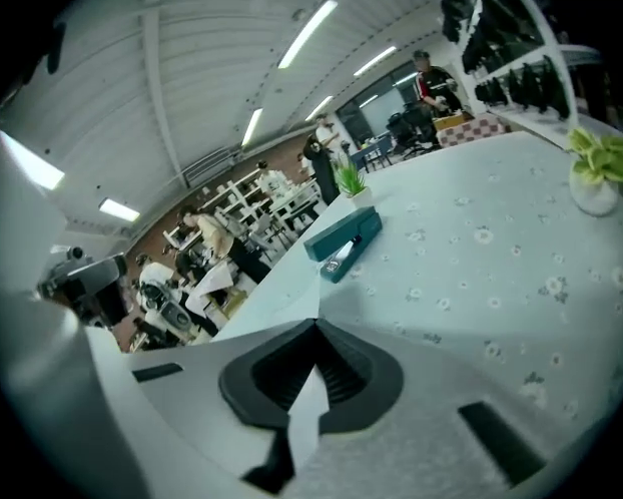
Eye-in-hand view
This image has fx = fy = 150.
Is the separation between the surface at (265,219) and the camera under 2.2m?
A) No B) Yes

A

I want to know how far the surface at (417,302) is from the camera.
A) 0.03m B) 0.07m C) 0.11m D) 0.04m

C

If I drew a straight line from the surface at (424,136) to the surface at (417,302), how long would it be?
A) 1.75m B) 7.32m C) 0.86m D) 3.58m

D

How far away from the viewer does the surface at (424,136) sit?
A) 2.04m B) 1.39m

A

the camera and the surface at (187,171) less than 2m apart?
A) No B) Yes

A

